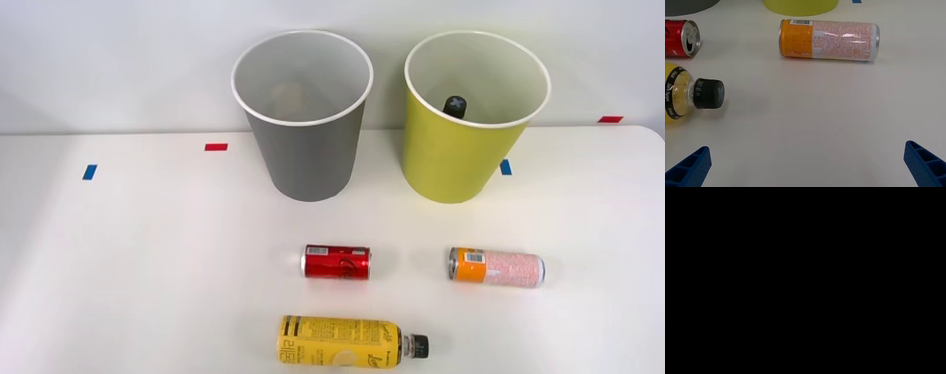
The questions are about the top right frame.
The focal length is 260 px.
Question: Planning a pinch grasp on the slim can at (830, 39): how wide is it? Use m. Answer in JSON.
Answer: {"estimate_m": 0.052}

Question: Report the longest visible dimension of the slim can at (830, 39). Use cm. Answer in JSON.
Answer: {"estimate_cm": 13.0}

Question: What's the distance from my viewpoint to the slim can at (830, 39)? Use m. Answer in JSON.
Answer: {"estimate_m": 0.346}

